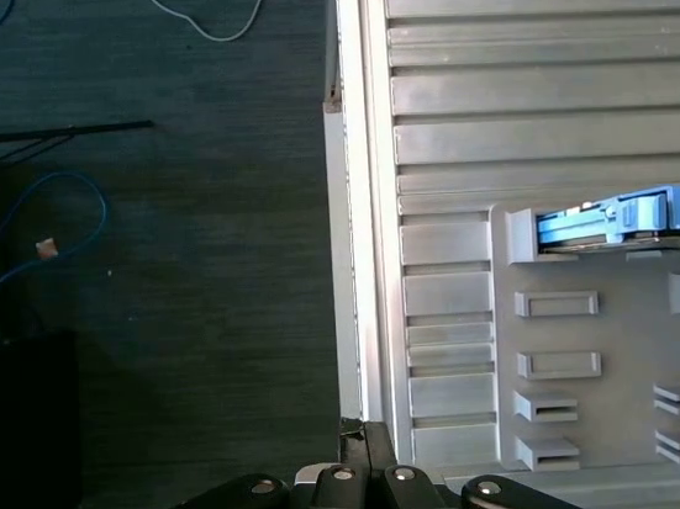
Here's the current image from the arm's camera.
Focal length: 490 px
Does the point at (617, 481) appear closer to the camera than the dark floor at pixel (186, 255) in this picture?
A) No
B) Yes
B
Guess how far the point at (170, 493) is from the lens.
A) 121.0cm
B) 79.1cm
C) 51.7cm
A
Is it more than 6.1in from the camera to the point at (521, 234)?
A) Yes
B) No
A
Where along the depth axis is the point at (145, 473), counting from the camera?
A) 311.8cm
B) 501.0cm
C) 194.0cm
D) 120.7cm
D
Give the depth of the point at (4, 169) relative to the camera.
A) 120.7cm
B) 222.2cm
A
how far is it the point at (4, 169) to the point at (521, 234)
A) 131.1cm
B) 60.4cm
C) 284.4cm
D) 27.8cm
A
